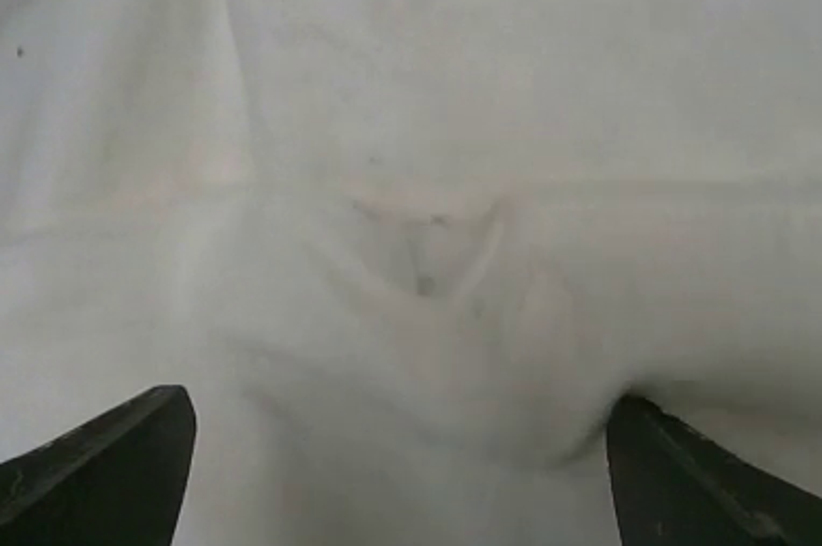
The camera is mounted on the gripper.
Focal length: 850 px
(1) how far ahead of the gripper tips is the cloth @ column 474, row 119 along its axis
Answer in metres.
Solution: 0.062 metres forward.
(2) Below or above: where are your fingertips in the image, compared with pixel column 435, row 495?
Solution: In the image, the fingertips are above pixel column 435, row 495.
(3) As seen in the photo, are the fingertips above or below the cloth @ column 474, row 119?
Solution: The fingertips appear below the cloth @ column 474, row 119 in the photo.
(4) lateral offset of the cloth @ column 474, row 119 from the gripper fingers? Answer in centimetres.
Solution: 1.5 centimetres to the right or so.
